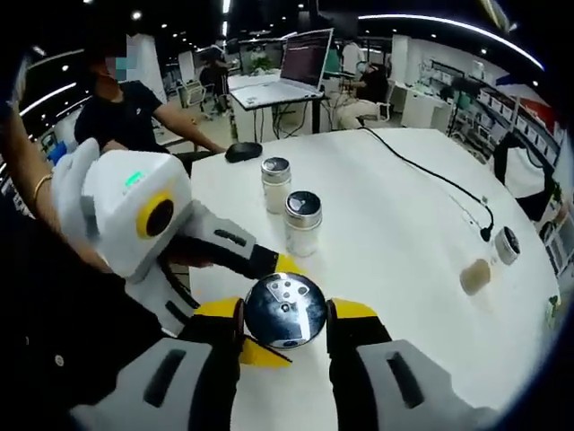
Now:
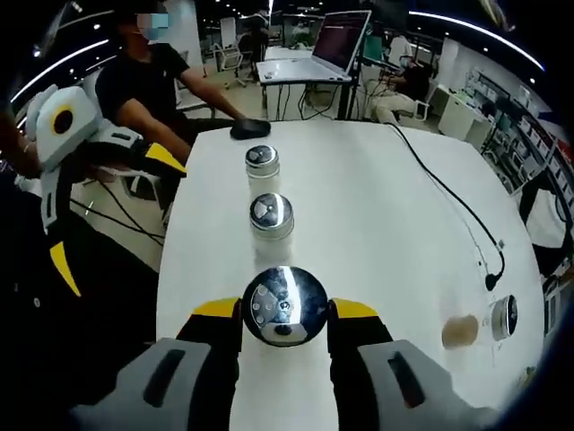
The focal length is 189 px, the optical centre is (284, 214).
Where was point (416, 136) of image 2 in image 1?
[388, 133]
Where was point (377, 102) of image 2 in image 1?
[341, 113]
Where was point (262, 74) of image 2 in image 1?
[243, 101]
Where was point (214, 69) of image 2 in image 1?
[179, 106]
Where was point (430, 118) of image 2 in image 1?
[393, 117]
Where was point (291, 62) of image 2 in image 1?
[262, 87]
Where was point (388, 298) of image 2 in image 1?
[407, 264]
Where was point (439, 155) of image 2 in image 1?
[410, 145]
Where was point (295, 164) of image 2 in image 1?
[294, 175]
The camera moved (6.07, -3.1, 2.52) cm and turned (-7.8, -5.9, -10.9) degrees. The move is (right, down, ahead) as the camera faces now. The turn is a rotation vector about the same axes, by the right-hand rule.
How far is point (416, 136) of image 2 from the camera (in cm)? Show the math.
Match in image 1: (388, 133)
Lens distortion: too large to triangulate
Depth by eye ≈ 47.5 cm
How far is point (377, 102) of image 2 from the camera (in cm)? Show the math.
Match in image 1: (341, 113)
Lens distortion: too large to triangulate
Depth by eye ≈ 143.1 cm
